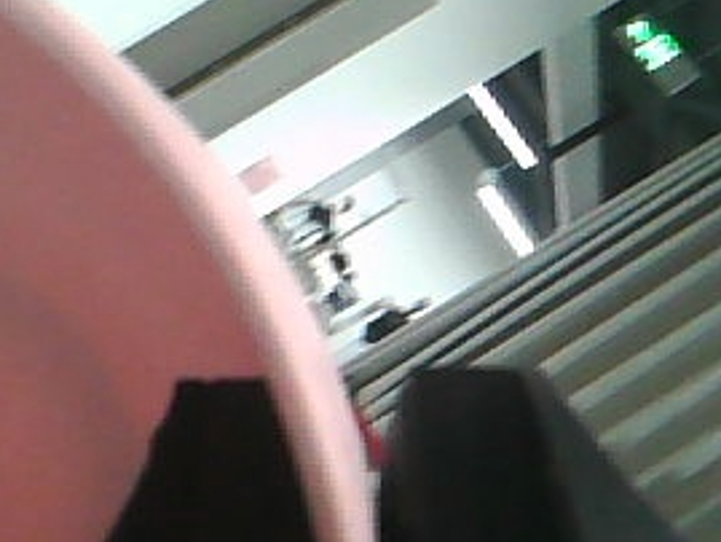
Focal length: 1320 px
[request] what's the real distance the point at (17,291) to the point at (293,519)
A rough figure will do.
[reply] 0.07 m.
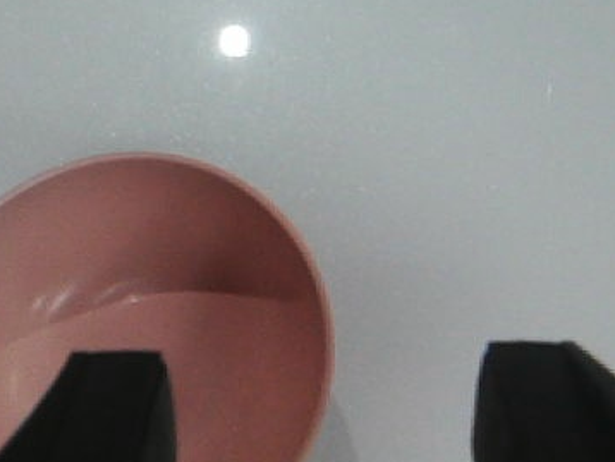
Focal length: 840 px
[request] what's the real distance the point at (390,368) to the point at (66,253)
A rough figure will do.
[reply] 0.13 m.
